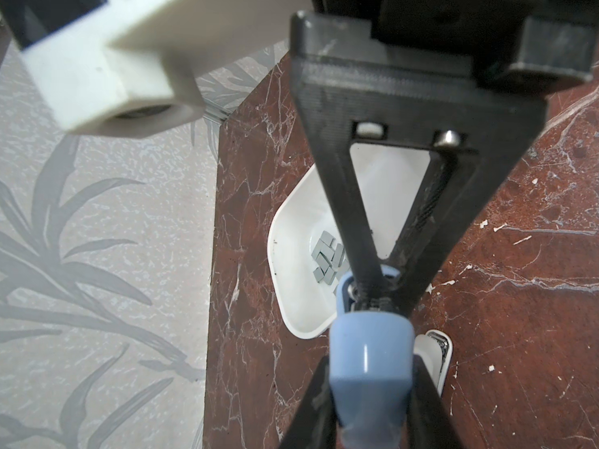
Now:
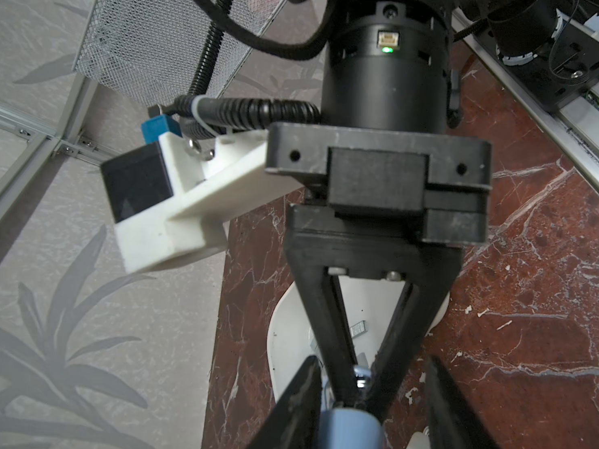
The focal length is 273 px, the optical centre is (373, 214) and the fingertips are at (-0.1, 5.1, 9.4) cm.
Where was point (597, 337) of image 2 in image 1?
out of view
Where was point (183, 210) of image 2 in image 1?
[129, 30]
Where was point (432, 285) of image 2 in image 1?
[500, 153]
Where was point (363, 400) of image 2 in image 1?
[392, 292]
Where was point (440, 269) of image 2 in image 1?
[515, 131]
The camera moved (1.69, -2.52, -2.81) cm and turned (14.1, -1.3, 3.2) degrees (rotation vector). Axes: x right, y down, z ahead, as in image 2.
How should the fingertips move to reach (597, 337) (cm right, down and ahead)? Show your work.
In image 1: out of view, so can't triangulate
Estimated depth ≈ 20.9 cm
Right of the camera ≈ 17.2 cm
Down from the camera ≈ 8.8 cm
From the fingertips = (right, down, depth) - fingertips = (17.2, 8.8, 20.9) - (-0.1, 5.1, 9.4) = (17.3, 3.7, 11.5) cm
Between the fingers? no
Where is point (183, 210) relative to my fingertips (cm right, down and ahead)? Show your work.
In image 1: (129, 30)
Lens distortion: small
Corrected for the turn = (129, 30) rotated by (-14.1, 1.3, -3.2) degrees = (159, 129)
Parallax in y = 129 - 210 = -81 px
Pixels from centre = 129 - 214 = -85 px
Depth = (focal length * move down - pixels from centre * move ahead) / parallax = (273 * (-2.52) - (-85) * (-2.81)) / (-81) = (-687.96 - 238.85) / (-81) = -926.81 / (-81) = 11.4 cm
Right of the camera = (x - centre x) * depth / focal length = (183 - 373) * 11.4 / 273 = -7.9 cm
Down from the camera = (y - centre y) * depth / focal length = (210 - 214) * 11.4 / 273 = -0.2 cm
From the fingertips = (right, down, depth) - fingertips = (-7.9, -0.2, 11.4) - (-0.1, 5.1, 9.4) = (-7.8, -5.3, 2.0) cm
Between the fingers? no
